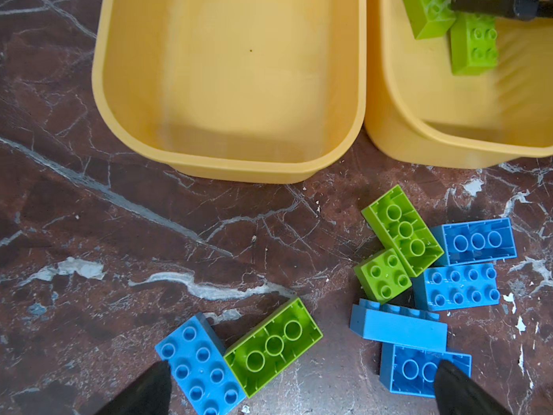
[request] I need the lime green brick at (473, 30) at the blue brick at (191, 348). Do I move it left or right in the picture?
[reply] Left
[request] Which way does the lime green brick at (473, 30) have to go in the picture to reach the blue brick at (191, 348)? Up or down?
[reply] Down
